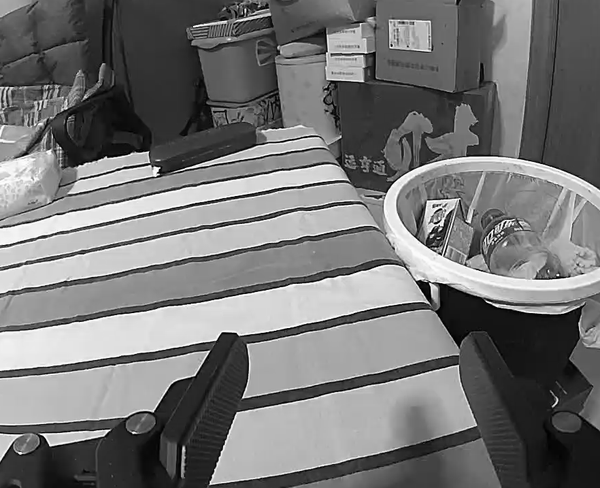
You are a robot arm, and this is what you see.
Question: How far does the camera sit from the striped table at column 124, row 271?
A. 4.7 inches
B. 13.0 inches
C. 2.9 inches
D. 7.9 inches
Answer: B.

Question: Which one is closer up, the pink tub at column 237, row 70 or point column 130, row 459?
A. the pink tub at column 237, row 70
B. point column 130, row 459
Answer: B.

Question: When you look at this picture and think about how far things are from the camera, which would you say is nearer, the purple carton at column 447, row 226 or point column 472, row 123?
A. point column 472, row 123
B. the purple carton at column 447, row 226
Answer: B.

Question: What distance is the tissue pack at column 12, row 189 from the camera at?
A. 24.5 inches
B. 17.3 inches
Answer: B.

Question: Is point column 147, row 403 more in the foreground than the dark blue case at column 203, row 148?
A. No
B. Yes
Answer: B.

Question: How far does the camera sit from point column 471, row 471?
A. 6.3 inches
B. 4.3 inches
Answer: A.

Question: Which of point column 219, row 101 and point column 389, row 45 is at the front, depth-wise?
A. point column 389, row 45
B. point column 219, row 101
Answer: A.

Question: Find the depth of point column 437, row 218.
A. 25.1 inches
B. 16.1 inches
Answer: B.

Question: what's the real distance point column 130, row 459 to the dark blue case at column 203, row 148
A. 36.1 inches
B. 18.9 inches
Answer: B.

